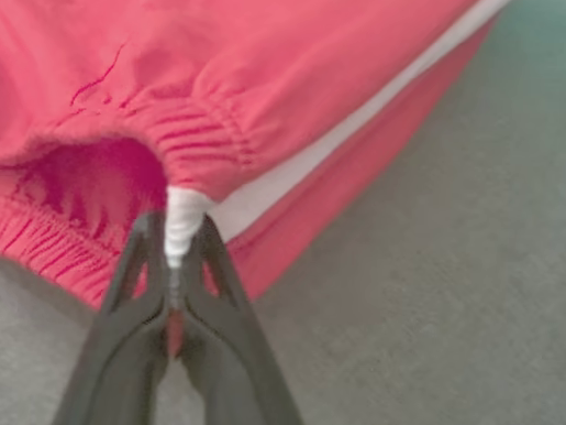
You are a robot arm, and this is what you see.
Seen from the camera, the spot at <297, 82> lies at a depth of 0.13 m.
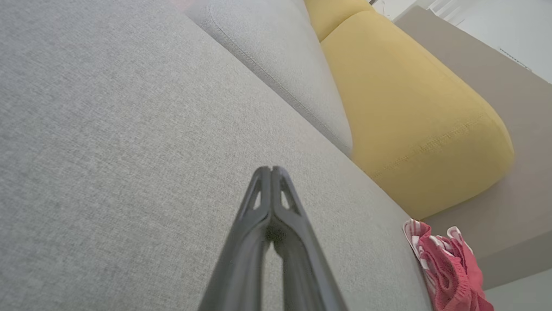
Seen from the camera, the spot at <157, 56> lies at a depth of 0.24 m.
